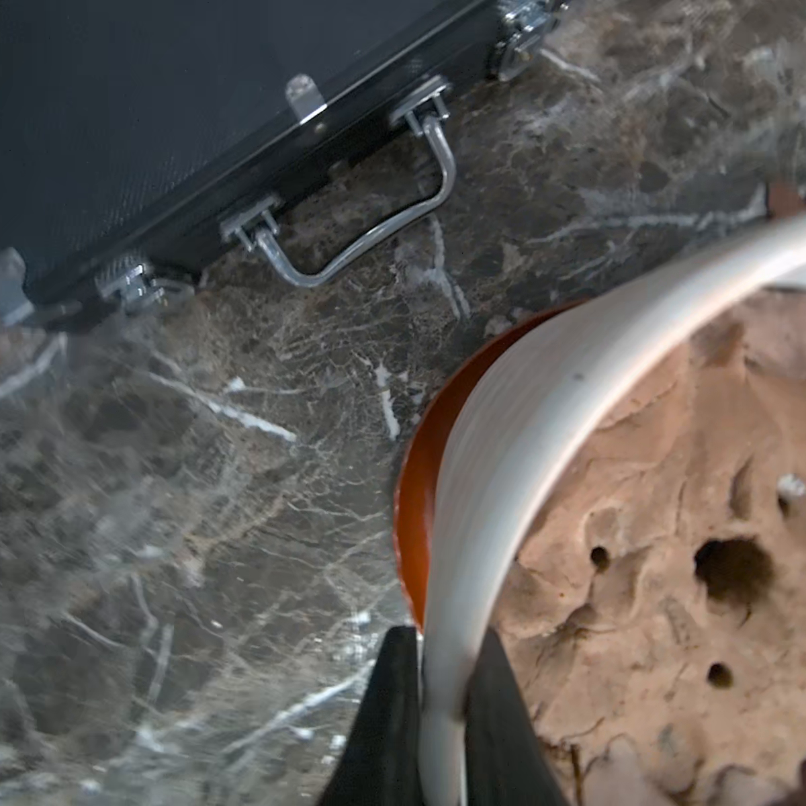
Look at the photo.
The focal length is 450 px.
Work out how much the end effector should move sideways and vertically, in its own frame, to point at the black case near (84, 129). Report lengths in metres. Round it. left 0.14 metres, then up 0.09 metres
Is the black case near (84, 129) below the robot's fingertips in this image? no
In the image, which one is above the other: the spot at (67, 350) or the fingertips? the spot at (67, 350)
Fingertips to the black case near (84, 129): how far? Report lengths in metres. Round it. ~0.22 metres
